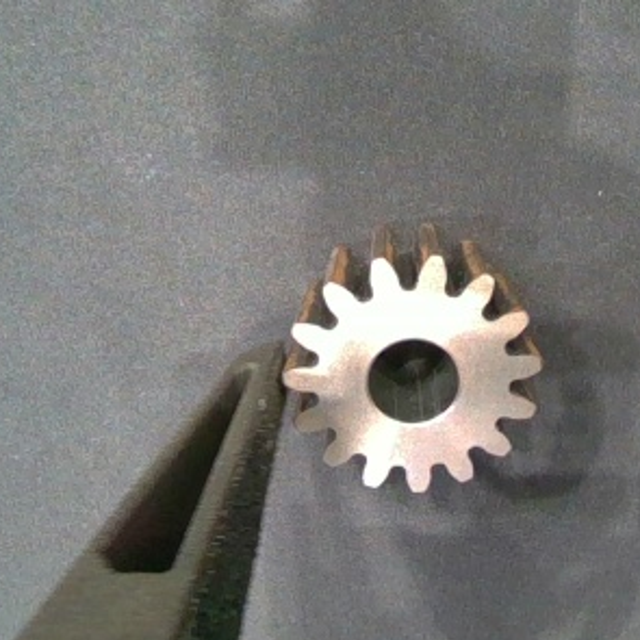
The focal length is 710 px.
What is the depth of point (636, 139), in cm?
12.4
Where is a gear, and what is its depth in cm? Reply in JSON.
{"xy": [413, 387], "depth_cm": 12.5}
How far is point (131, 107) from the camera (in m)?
0.117
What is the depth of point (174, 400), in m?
0.141
